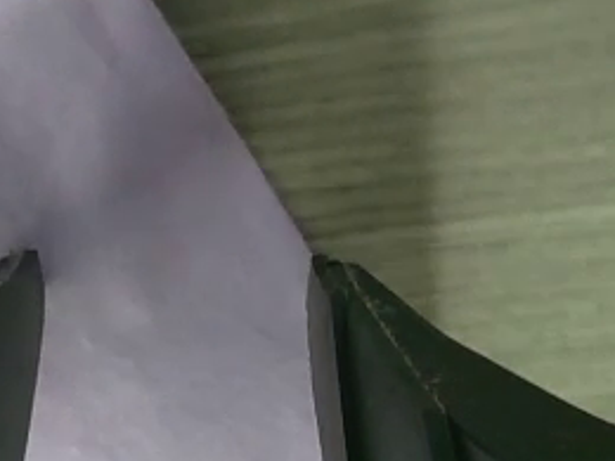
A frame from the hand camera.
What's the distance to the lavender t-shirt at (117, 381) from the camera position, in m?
Roughly 0.161 meters

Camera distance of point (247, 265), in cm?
Roughly 15.4 centimeters

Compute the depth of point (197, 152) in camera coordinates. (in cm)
Roughly 14.6 centimeters

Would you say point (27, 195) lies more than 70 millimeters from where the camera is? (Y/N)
Y

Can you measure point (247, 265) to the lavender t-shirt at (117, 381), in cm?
Roughly 3.2 centimeters

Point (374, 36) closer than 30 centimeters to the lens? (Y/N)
Y

